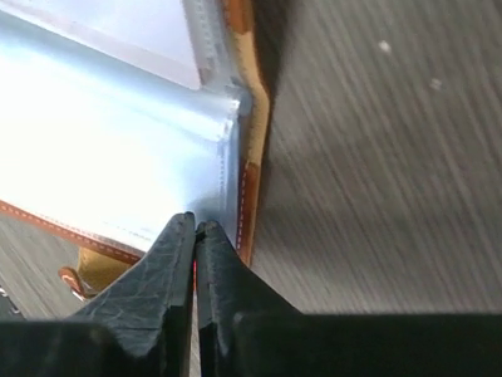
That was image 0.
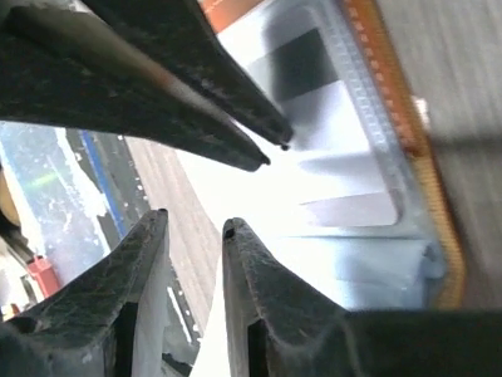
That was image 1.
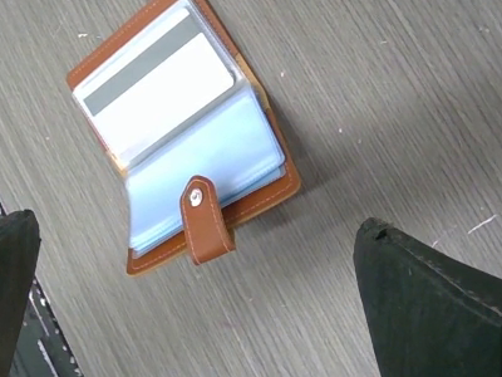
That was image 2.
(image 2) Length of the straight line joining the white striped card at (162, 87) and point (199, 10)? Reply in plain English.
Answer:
Point (199, 10) lies at a distance from the white striped card at (162, 87) of about 49 mm.
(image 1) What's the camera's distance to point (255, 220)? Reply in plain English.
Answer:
The camera is separated from point (255, 220) by 172 mm.
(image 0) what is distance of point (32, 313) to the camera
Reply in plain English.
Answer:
The z-distance from the camera to point (32, 313) is 262 mm.
